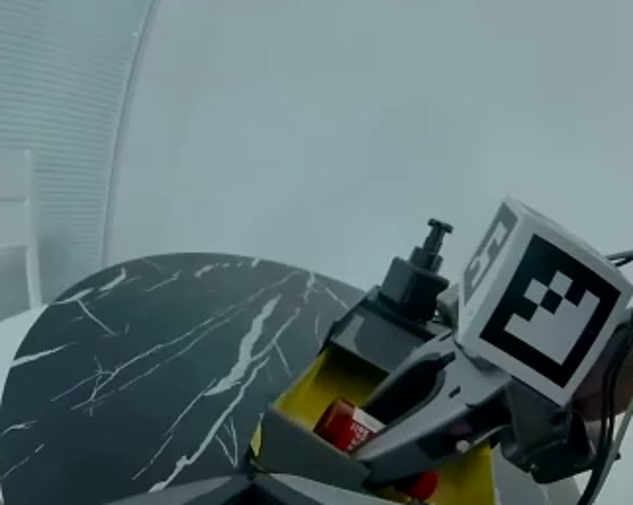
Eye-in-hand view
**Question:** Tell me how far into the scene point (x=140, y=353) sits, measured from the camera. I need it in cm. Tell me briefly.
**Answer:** Point (x=140, y=353) is at a depth of 24.5 centimetres.

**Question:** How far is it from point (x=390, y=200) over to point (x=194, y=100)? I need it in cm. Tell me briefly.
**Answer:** Going straight from point (x=390, y=200) to point (x=194, y=100) covers 70.5 centimetres.

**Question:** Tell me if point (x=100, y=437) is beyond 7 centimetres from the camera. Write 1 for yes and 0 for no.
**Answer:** 1

